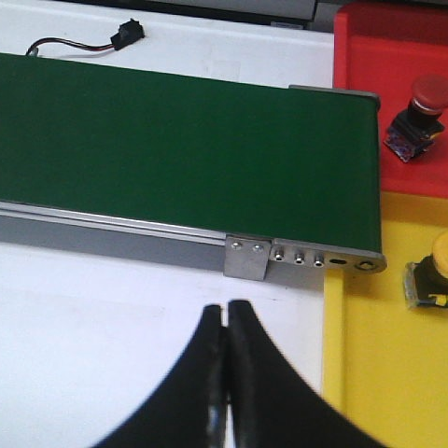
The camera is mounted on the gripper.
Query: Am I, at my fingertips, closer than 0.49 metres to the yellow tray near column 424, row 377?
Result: Yes
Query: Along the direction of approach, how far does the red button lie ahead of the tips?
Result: It's 0.298 metres.
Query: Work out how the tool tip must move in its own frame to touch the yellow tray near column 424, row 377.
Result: In the end effector's own frame, reaching the yellow tray near column 424, row 377 takes a move of 0.145 metres to the right, 0.160 metres down and 0.174 metres forward.
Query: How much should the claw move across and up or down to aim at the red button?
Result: It needs 0.176 metres to the right and 0.032 metres up.
